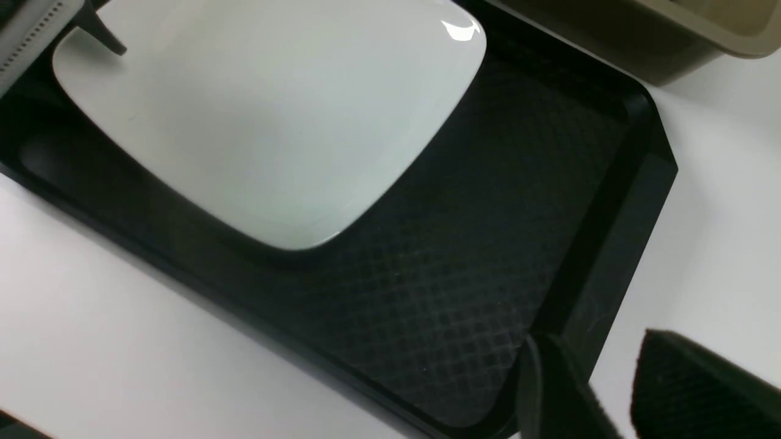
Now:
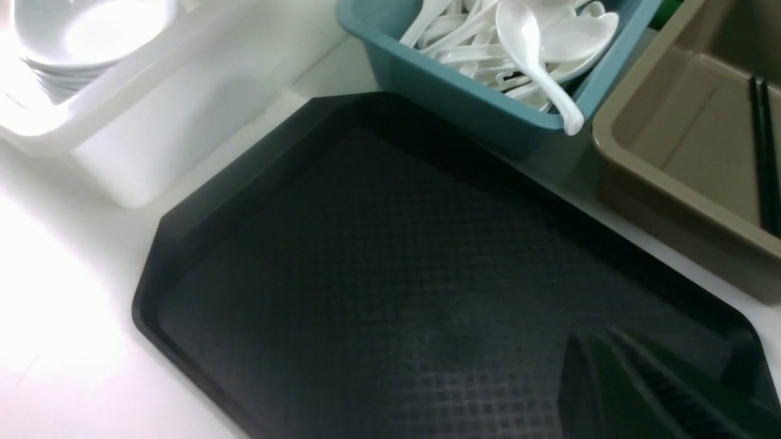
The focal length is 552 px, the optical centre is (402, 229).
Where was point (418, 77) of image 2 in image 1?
out of view
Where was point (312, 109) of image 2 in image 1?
out of view
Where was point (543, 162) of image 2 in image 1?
out of view
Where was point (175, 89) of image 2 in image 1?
out of view
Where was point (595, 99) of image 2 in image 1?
out of view
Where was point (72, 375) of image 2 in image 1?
out of view
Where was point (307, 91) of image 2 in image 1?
out of view
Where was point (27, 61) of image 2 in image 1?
out of view
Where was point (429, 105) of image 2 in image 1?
out of view
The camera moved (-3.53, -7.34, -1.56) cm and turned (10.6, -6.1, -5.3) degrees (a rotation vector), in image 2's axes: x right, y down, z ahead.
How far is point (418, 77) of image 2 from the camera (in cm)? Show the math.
Match in image 1: out of view, so can't triangulate
Depth by eye ≈ 47.0 cm
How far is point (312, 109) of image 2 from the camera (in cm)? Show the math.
Match in image 1: out of view, so can't triangulate
Depth by eye ≈ 50.7 cm
